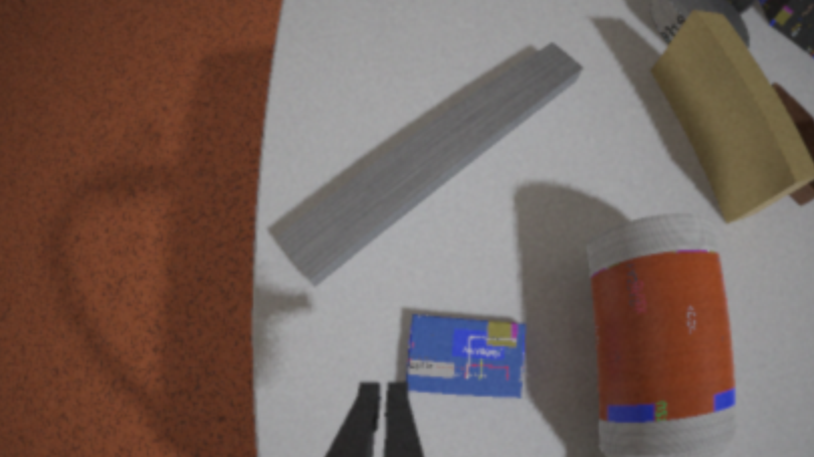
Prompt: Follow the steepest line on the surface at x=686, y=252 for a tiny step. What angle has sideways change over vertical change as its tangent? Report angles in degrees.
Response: around 80°

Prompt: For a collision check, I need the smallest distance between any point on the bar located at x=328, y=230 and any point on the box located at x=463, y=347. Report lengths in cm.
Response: around 3.8 cm

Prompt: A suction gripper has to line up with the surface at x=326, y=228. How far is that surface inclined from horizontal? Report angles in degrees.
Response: around 0°

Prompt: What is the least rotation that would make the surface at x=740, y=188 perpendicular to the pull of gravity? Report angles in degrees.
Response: around 90°

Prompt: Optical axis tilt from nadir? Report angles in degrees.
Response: around 20°

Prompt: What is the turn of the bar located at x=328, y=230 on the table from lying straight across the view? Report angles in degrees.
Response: around 41°

